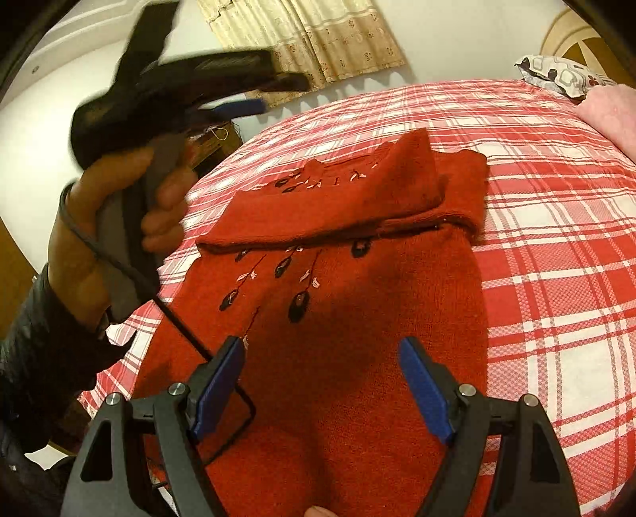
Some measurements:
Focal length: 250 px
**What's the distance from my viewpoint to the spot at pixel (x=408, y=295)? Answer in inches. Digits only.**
6.6

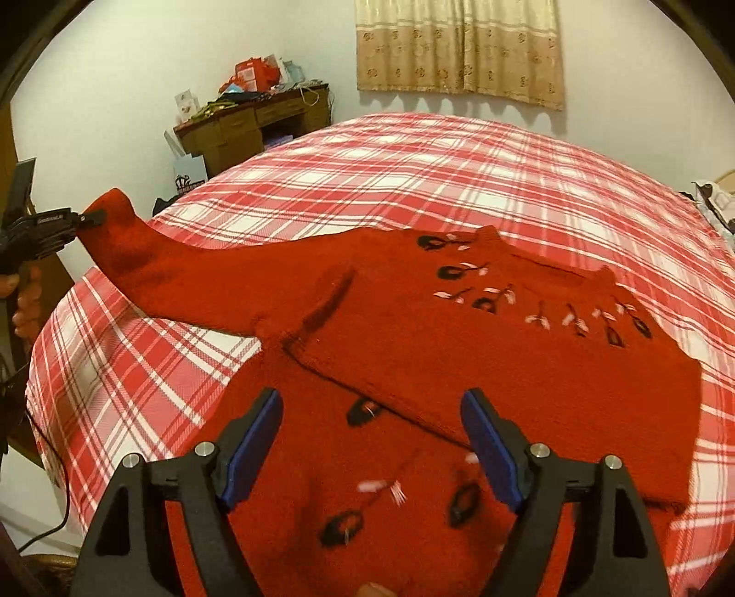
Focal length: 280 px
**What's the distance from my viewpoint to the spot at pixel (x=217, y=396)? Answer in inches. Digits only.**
7.7

